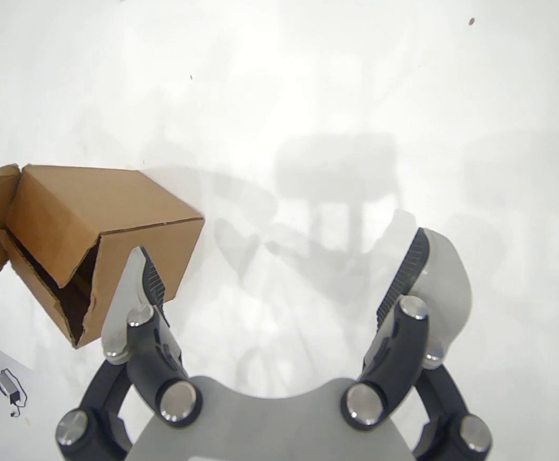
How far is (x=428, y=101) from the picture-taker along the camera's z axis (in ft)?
0.438

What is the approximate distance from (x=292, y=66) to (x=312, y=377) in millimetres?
202

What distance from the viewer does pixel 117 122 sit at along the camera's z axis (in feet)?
0.679

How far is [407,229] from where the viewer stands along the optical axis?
0.143m

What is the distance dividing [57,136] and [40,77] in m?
0.070

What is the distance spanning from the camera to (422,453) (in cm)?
6.4

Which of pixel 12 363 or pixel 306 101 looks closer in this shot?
pixel 306 101

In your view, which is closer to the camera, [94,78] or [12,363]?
[94,78]

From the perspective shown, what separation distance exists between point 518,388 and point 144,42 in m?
0.335

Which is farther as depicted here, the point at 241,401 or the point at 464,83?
the point at 464,83

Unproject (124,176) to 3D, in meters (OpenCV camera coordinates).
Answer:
(-0.112, -0.040, 0.180)

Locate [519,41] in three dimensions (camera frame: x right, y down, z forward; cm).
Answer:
(11.5, -9.1, 11.7)

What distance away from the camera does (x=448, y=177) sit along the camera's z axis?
0.134m

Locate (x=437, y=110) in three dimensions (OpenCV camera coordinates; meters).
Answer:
(0.082, -0.061, 0.132)

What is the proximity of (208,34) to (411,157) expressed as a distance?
0.514 feet

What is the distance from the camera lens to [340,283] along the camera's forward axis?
0.158m

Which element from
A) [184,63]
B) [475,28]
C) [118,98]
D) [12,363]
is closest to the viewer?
[475,28]

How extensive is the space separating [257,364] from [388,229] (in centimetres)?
13.2

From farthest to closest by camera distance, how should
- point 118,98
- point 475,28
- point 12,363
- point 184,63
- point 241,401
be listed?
point 12,363 → point 118,98 → point 184,63 → point 475,28 → point 241,401

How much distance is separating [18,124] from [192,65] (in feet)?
0.822

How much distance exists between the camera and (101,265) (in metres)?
0.127

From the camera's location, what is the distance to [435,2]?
127mm

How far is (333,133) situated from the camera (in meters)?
0.151
